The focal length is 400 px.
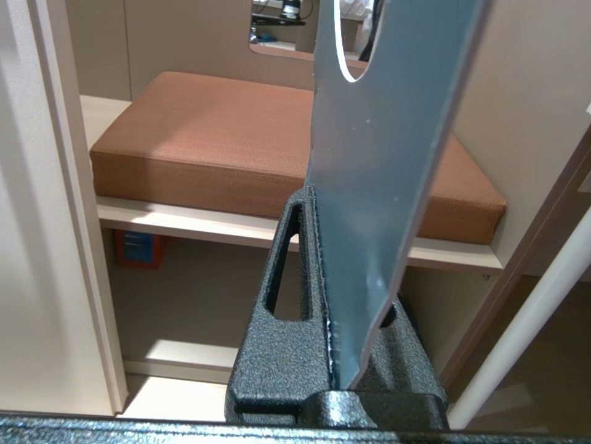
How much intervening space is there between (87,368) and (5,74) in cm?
48.9

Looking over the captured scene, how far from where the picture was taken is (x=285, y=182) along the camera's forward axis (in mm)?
629

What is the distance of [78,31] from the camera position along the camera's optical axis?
897 millimetres

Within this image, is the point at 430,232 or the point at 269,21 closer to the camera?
the point at 430,232

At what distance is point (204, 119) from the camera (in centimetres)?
72.9

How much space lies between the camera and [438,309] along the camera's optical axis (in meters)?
0.855

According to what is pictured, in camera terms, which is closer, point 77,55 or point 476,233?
point 476,233

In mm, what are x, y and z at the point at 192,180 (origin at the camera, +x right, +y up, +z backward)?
(-165, 65, -629)

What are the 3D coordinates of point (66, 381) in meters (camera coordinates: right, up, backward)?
(-0.406, -0.282, -0.683)

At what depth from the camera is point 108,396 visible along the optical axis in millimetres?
713

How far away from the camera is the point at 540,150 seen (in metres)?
0.605

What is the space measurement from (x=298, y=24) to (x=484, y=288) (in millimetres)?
680

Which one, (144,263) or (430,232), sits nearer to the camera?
(430,232)

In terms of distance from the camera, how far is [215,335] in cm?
87.3

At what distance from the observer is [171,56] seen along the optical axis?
0.933 meters

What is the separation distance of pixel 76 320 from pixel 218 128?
1.291 feet

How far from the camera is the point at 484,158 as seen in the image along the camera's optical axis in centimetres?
75.7

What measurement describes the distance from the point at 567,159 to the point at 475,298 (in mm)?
284

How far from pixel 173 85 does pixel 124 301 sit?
0.505 meters

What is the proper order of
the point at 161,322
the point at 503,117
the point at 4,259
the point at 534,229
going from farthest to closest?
the point at 161,322 > the point at 503,117 > the point at 534,229 > the point at 4,259

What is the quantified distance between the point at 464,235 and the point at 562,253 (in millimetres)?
147

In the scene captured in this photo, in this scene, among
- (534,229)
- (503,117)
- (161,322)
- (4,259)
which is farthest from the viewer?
(161,322)

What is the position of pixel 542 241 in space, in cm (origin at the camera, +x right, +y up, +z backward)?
(37.6, -3.0, -61.9)
